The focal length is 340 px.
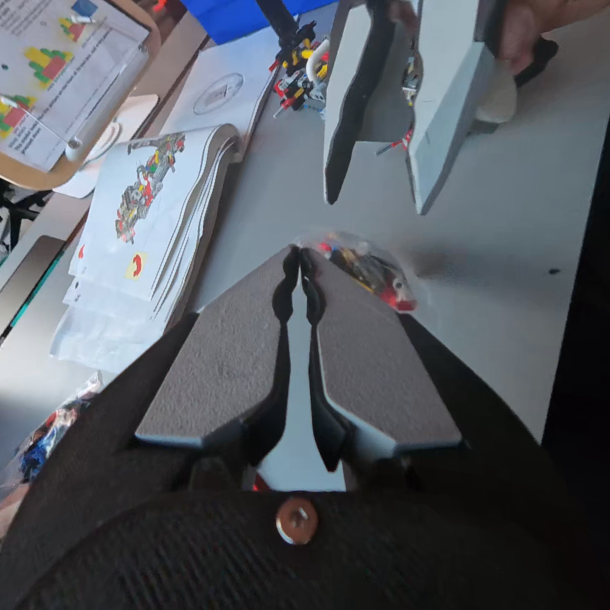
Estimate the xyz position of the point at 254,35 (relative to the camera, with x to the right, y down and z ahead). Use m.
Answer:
(-0.078, -0.415, 0.495)

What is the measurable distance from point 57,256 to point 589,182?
617 mm

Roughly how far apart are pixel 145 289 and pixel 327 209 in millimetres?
202

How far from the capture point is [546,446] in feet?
0.978

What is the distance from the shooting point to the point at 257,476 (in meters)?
0.231

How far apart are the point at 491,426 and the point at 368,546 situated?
35 millimetres

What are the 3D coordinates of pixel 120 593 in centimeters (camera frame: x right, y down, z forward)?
(-2.3, 3.6, 4.5)

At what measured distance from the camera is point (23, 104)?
429 millimetres

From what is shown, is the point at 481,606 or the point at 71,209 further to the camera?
the point at 71,209

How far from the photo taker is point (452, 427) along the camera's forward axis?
69 mm

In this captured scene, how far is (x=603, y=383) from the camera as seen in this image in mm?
292

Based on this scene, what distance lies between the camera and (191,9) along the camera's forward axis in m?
0.498

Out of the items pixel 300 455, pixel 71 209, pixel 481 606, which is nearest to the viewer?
pixel 481 606

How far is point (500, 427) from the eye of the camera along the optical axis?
6.9 centimetres

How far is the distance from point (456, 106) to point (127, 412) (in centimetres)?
15.0

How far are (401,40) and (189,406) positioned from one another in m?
0.211

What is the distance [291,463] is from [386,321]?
0.165m

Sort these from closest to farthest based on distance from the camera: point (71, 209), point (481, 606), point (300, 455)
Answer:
point (481, 606) < point (300, 455) < point (71, 209)

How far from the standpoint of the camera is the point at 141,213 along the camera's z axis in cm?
38.6

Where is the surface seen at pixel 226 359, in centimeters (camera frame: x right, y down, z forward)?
(-1.9, 1.3, 8.2)

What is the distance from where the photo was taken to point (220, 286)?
31.6 centimetres
